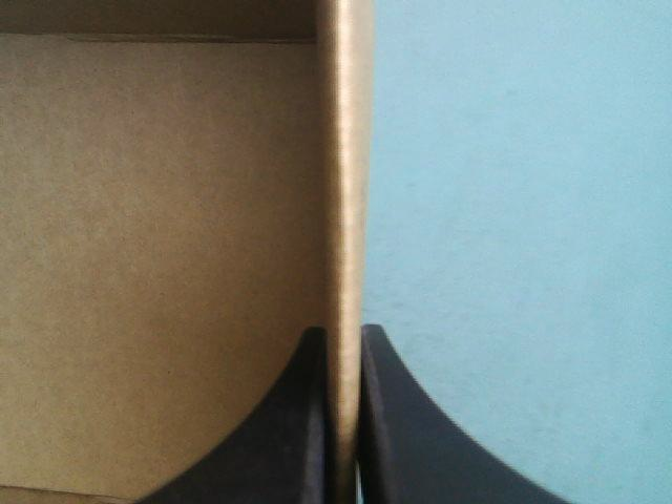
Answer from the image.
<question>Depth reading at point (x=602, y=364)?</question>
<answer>31.3 cm</answer>
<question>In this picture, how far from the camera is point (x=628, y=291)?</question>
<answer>32.2 cm</answer>
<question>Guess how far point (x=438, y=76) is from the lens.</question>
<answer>31.5 cm</answer>
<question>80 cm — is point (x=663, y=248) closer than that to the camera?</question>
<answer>yes</answer>
